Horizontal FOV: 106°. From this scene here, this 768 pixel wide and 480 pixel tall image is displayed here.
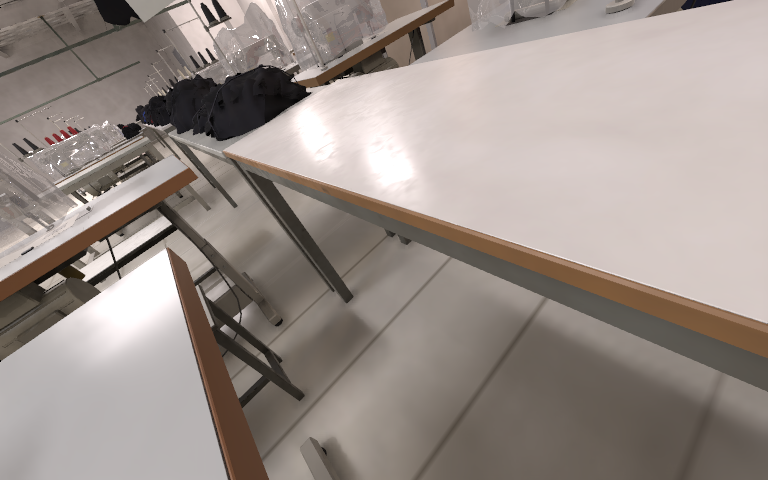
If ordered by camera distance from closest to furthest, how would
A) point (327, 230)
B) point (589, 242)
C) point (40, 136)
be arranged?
point (589, 242)
point (327, 230)
point (40, 136)

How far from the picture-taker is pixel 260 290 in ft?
5.282

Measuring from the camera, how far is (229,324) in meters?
1.007

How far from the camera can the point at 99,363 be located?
0.309m

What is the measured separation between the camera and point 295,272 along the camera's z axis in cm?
161.1

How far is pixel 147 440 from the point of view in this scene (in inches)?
8.39

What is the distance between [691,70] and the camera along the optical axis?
280 mm

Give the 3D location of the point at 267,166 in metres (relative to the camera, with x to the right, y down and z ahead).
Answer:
(-0.233, -0.147, 0.585)

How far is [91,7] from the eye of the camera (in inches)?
342.78

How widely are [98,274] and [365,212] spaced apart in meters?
1.645

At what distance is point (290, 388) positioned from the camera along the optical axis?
98.8 cm

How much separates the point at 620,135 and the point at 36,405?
612mm

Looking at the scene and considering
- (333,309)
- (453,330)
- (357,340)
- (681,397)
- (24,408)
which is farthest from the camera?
(333,309)

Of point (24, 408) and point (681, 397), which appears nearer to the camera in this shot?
point (24, 408)

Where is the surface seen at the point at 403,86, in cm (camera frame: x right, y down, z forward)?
(4.2, -33.3, 63.3)

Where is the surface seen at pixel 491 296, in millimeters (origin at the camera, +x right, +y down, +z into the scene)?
(388, 204, 1054)

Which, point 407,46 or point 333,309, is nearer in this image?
point 333,309

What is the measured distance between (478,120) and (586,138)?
0.459 feet

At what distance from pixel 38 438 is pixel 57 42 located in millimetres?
14344

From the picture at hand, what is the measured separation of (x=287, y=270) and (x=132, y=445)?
4.868ft

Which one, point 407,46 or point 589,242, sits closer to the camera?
point 589,242

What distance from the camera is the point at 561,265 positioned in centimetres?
18.5

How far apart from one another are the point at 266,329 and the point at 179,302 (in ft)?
3.695
